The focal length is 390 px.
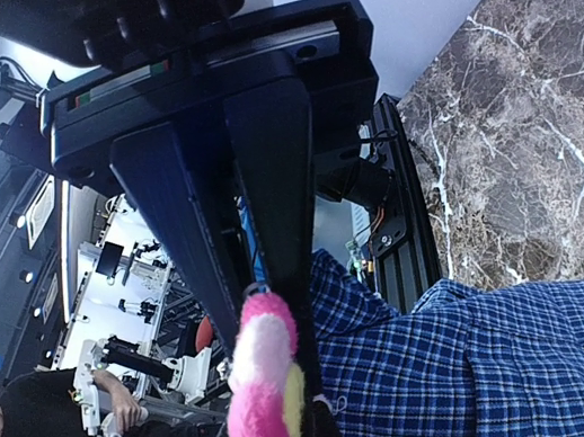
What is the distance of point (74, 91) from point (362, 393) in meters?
0.128

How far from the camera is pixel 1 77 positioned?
0.598 metres

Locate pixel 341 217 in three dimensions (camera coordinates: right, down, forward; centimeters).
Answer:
(8.4, -0.1, 65.6)

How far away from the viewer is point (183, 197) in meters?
0.088

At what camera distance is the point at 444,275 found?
38.7 centimetres

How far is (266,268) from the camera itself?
0.089 m

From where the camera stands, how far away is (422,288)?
409mm

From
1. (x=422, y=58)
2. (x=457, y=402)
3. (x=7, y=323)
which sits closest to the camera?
(x=457, y=402)

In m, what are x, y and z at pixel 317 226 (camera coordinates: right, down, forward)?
(0.048, 0.016, 0.731)

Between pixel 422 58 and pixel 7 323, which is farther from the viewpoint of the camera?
pixel 7 323

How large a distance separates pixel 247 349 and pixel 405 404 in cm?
6.8

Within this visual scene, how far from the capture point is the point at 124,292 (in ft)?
11.728

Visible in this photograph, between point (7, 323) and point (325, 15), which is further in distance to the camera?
point (7, 323)

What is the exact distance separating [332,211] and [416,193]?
23.2cm

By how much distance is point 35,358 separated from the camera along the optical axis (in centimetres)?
369.5

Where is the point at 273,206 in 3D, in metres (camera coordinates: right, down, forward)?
(-0.004, -0.003, 0.088)

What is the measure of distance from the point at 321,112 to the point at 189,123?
0.045 metres

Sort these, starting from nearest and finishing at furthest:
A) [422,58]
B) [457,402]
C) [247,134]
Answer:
[247,134]
[457,402]
[422,58]

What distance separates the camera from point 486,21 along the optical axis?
0.436 meters

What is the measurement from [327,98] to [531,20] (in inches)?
16.16

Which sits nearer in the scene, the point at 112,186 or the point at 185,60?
the point at 185,60

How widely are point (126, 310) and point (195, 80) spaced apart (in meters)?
4.041

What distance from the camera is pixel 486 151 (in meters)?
0.383
